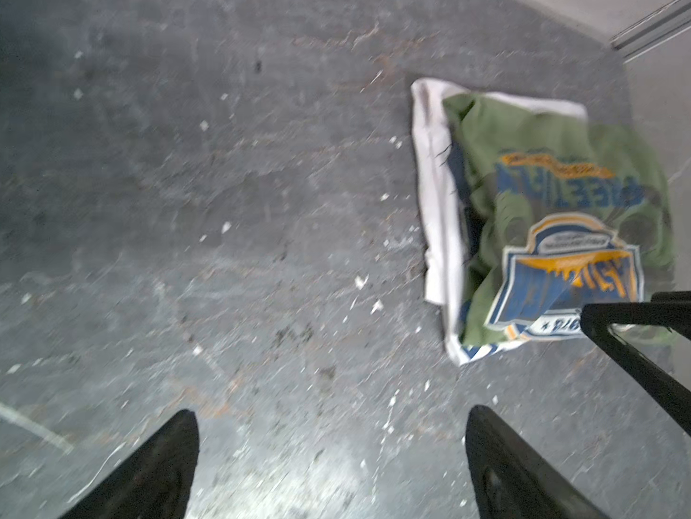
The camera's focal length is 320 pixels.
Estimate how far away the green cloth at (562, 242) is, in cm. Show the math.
Physical span ~ 20.1 cm
Endpoints: (553, 113), (570, 335)
Span in the image = sqrt((570 - 553)**2 + (335 - 113)**2) = 223 px
Depth = focal length * physical span / span in the image = 320 * 20.1 / 223 = 28.8 cm
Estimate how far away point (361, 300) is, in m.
0.262
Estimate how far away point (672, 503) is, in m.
0.408
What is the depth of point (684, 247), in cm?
48.1
